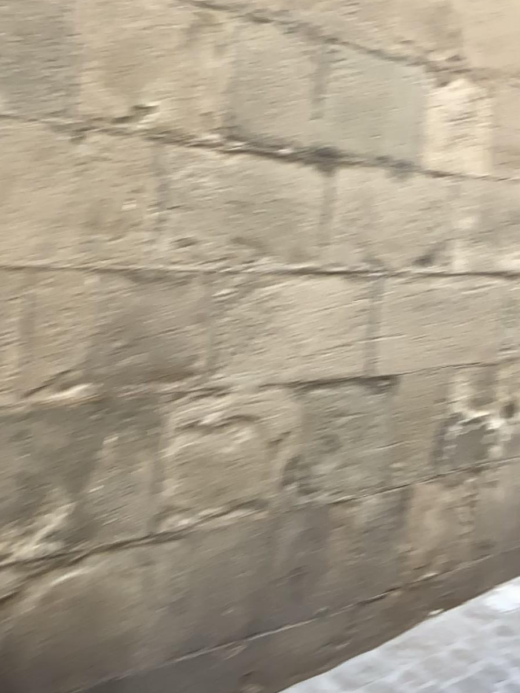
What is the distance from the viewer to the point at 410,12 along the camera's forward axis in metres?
2.50

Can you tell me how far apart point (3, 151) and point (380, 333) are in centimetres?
124

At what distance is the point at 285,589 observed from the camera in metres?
2.56

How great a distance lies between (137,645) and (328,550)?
0.64m

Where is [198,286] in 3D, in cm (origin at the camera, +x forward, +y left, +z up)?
(218, 15, 14)

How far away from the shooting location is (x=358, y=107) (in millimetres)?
2420

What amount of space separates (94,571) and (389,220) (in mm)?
1220

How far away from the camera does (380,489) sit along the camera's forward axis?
277 centimetres

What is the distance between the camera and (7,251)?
6.12 ft

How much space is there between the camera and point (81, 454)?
207 centimetres

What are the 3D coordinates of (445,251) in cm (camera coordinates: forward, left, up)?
(279, -56, 29)

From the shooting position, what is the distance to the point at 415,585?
2990 millimetres

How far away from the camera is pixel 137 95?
1.98 m

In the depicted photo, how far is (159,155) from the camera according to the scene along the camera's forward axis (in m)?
2.05

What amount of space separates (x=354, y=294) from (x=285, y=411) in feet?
1.25

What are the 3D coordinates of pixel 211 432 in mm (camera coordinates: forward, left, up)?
(2287, 119, -212)
